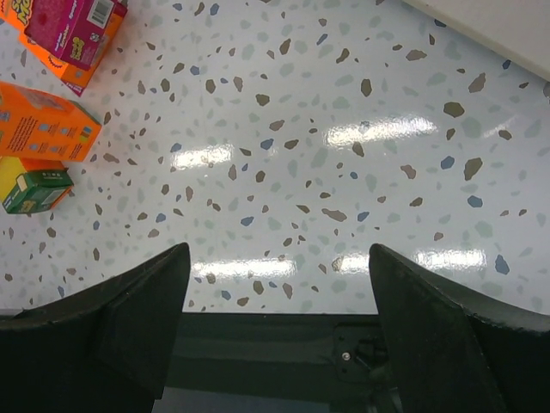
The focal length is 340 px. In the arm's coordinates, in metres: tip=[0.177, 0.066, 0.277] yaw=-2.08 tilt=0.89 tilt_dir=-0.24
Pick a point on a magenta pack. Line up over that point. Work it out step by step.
Magenta pack: at (67, 27)
Spot straight below the gripper: (351, 220)
Gap right in the image ~ -0.334 m
Gap up in the image ~ 0.236 m
Image right, in the arm's axes = (cos(yaw), sin(yaw)) = (cos(-2.08), sin(-2.08)) = (-0.487, -0.873)
Image up, in the arm's axes = (-sin(yaw), cos(yaw)) = (0.873, -0.487)
Move = gap right * image right + gap up * image up = -0.334 * (-0.487, -0.873) + 0.236 * (0.873, -0.487) = (0.369, 0.177) m
New position = tip + move = (0.177, 0.066) + (0.369, 0.177) = (0.546, 0.243) m
Length of the move = sqrt(0.369**2 + 0.177**2) = 0.409 m
Lined up to begin with (within 0.02 m)? 0.409 >= 0.02, so no
